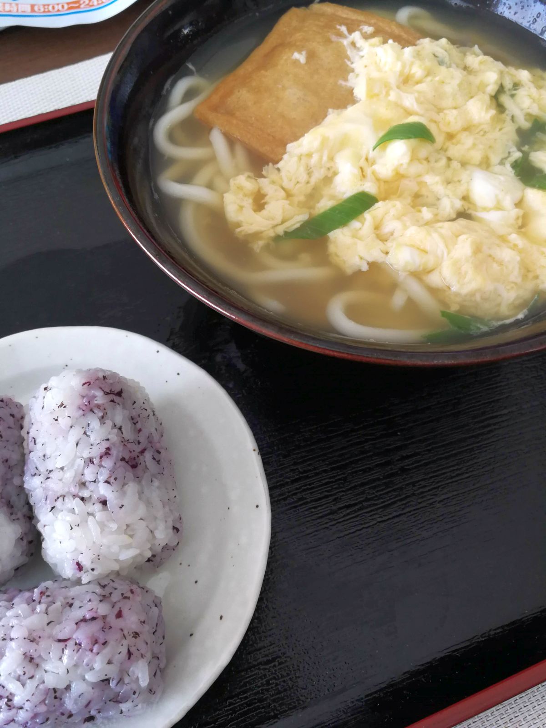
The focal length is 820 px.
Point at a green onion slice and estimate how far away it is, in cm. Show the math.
Location: (406, 133)
Edges: (379, 137), (429, 129)
Size in the image = √((429 - 379)² + (137 - 129)²) = 51 px
True size ≈ 2.1 cm
Distance from the camera = focal length × true size / size in the image = 820 × 2.1 / 51 = 33.8 cm
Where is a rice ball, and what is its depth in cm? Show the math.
Location: (99, 475)
Edges: (80, 371), (118, 573)
Size in the image = √((118 - 80)² + (573 - 371)²) = 206 px
True size ≈ 7.0 cm
Distance from the camera = focal length × true size / size in the image = 820 × 7.0 / 206 = 27.9 cm
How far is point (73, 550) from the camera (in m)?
0.269
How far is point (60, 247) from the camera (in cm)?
36.9
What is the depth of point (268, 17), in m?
0.414
